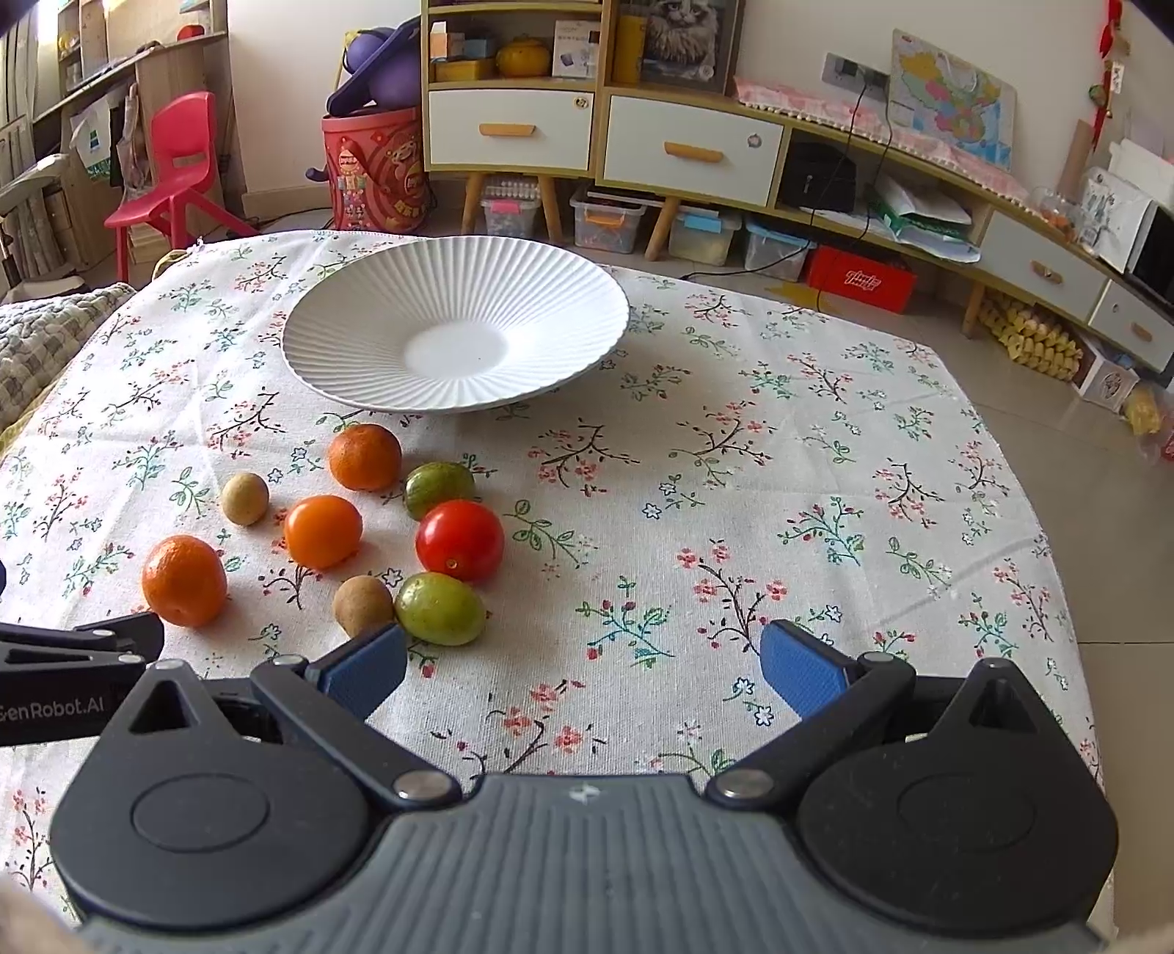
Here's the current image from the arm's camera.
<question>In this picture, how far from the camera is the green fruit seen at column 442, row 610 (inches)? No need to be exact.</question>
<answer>roughly 8 inches</answer>
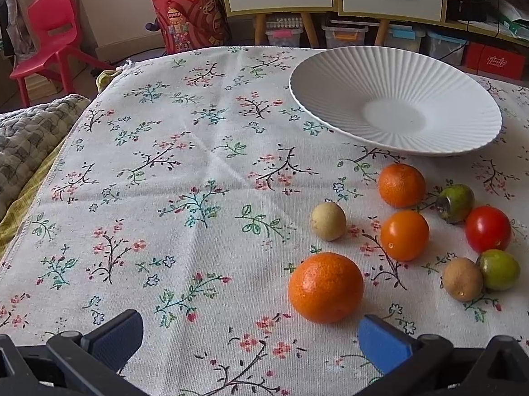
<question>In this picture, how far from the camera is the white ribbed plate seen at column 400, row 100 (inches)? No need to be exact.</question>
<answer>roughly 13 inches</answer>
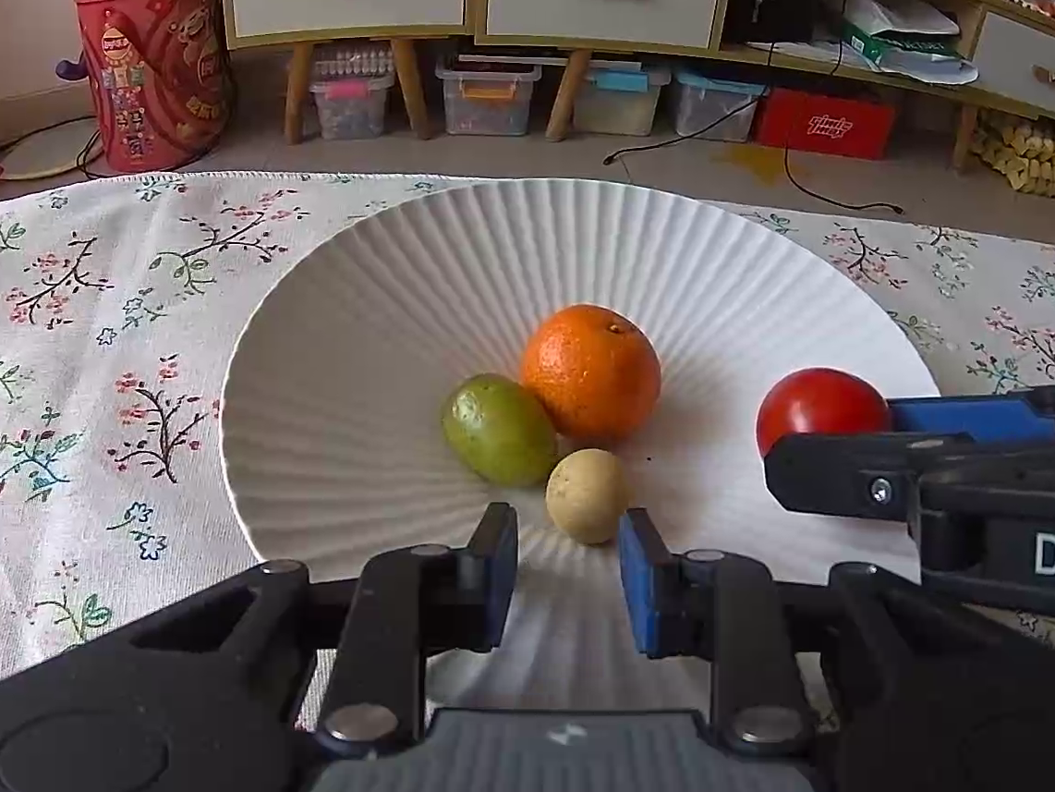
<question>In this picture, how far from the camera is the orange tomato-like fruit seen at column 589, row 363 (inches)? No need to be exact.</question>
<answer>roughly 8 inches</answer>
